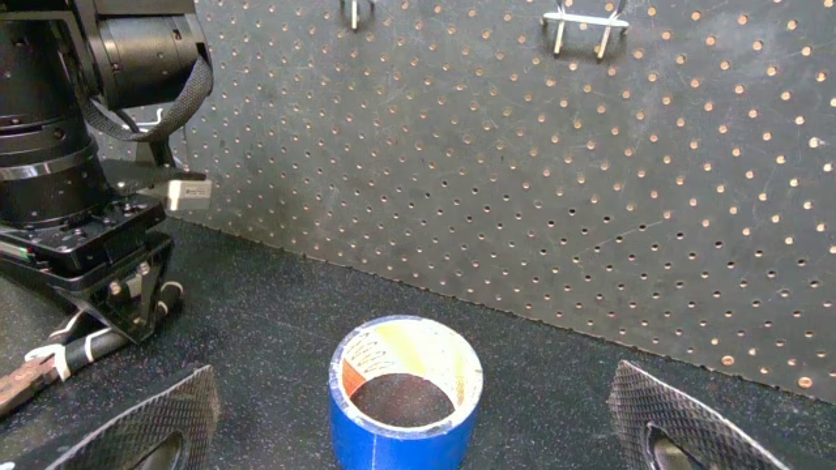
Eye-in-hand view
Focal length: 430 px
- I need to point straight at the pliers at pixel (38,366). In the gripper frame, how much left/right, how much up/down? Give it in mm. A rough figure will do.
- 241 mm to the left / 124 mm down
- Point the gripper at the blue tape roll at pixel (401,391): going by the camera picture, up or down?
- down
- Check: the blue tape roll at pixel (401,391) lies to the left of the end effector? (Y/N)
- Y
